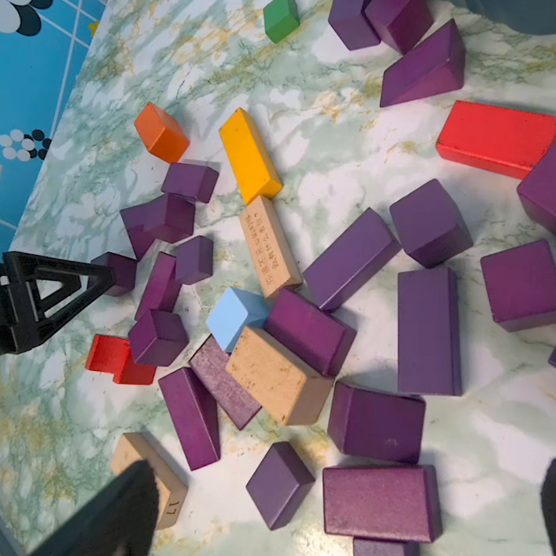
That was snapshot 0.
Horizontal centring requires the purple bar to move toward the left.
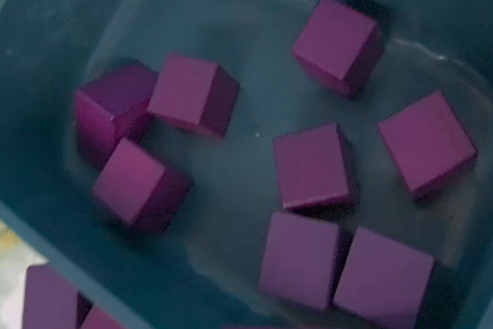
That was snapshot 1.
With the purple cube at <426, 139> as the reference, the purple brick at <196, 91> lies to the left in the picture.
